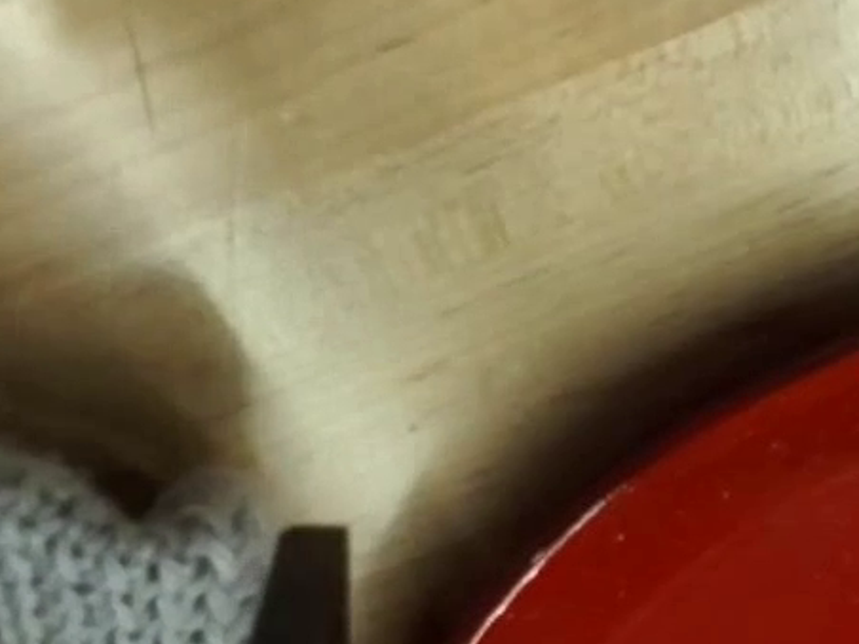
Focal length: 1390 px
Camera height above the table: 21 cm.
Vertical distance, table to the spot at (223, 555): 4 cm.
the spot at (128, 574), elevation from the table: 5 cm.
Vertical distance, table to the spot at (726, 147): 0 cm.
